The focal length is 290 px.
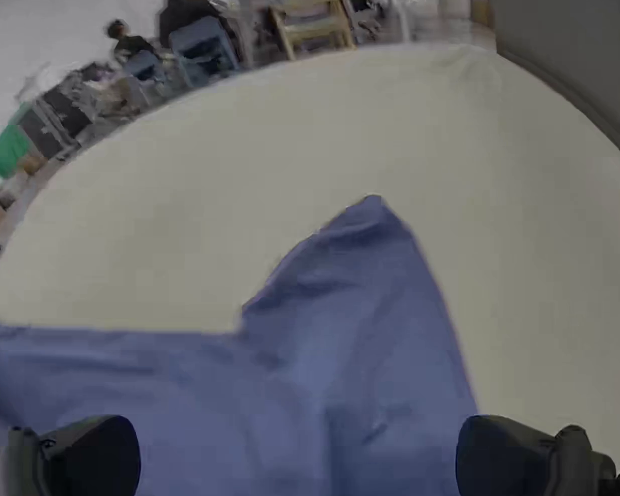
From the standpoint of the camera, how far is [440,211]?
11.42 inches

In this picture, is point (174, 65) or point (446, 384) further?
point (174, 65)

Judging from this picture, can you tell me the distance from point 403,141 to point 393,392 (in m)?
0.330

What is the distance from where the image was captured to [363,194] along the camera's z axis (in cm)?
33.2

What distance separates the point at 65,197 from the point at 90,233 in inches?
18.53

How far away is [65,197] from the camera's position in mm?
722

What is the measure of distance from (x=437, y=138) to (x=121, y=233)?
1.745 feet

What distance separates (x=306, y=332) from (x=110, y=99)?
4.077 metres

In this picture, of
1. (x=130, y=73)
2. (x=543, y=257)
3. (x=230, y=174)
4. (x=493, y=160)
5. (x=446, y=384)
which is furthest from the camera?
(x=130, y=73)

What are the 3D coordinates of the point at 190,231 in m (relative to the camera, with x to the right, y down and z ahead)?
(-0.164, -0.026, 0.374)

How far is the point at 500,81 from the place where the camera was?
465mm

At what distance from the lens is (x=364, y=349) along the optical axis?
217mm

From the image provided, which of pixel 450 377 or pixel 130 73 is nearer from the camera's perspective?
pixel 450 377

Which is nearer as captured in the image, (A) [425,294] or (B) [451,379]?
(B) [451,379]

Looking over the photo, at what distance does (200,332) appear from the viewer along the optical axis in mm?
268

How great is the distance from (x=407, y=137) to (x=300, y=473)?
0.419m

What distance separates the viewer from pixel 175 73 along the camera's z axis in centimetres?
274.8

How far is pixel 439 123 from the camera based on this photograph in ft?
1.300

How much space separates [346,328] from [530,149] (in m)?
0.370

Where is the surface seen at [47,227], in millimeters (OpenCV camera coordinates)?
(-800, -96, 634)

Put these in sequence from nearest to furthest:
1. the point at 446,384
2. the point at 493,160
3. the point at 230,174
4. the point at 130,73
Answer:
1. the point at 446,384
2. the point at 493,160
3. the point at 230,174
4. the point at 130,73

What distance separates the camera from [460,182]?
0.310 meters

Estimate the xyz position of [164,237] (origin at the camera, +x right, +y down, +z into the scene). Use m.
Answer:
(-0.212, -0.020, 0.385)
